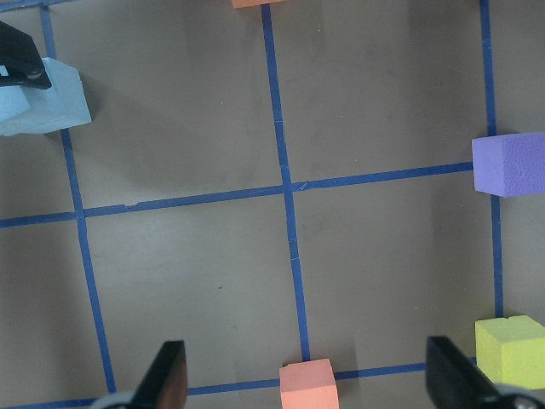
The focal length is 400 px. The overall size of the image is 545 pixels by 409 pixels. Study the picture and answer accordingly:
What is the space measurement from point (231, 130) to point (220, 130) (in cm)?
1.2

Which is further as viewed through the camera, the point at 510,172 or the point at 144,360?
the point at 144,360

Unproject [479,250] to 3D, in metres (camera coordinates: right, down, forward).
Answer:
(0.237, 0.054, 0.459)

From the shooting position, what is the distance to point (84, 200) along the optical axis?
0.456m

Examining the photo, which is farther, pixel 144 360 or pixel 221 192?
pixel 144 360

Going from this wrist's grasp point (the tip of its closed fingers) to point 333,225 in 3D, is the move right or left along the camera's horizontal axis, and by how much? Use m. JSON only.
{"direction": "right", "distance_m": 0.056}

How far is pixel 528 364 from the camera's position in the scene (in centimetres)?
41.4

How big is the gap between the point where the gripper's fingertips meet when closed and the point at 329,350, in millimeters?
345

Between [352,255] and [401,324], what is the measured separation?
0.104 metres

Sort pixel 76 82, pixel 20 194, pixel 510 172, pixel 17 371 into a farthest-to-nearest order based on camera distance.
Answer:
pixel 17 371
pixel 20 194
pixel 76 82
pixel 510 172

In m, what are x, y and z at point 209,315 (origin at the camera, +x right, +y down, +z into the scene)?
(-0.077, 0.133, 0.474)

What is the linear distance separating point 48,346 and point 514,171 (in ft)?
1.828

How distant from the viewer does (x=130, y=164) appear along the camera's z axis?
0.449 meters

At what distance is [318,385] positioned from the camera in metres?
0.428

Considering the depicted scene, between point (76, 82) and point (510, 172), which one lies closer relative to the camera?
point (510, 172)

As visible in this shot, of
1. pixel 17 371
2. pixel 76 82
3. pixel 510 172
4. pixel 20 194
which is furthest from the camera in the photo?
pixel 17 371

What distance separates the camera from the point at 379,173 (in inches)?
17.62

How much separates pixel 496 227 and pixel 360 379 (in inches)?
9.50

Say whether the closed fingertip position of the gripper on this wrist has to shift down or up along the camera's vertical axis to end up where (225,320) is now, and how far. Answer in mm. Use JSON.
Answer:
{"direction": "down", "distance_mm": 82}

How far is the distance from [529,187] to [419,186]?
106 mm

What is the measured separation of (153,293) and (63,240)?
12.2 centimetres

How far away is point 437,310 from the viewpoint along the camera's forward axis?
0.470 meters

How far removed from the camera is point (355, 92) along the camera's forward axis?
1.428ft

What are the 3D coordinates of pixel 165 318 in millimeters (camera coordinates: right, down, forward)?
(-130, 136, 475)

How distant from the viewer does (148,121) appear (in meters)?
0.443

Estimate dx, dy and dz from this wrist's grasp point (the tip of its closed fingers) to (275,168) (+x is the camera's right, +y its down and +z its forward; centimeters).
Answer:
(-1.0, -9.9, 28.8)

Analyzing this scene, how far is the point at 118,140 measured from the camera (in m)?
0.446
